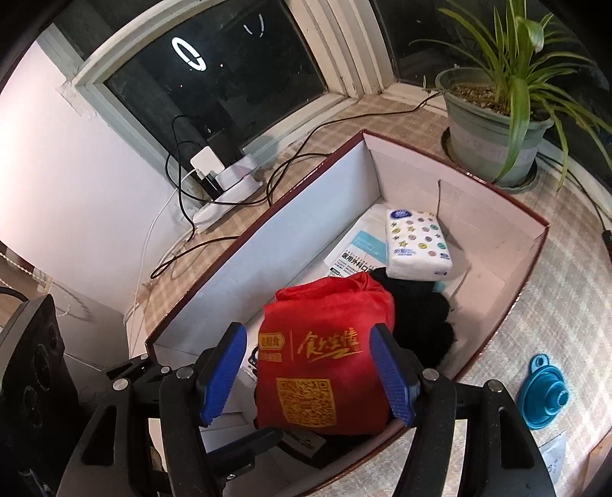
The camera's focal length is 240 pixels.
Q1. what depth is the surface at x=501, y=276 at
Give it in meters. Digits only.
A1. 0.175

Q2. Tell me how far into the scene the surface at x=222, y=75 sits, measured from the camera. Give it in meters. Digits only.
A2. 0.300

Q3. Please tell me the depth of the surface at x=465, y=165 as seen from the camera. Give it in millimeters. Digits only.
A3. 229

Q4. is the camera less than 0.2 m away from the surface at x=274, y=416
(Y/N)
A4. Y

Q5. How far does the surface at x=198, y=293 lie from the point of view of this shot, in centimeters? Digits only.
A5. 19.4

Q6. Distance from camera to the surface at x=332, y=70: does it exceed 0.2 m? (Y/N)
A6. Y

